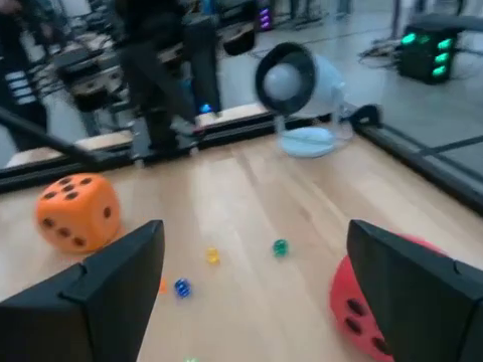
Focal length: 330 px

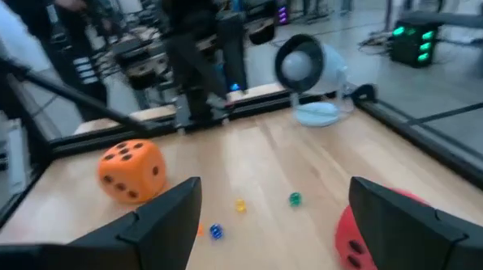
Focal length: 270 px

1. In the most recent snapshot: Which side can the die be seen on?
left
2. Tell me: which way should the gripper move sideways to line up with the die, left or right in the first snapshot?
left
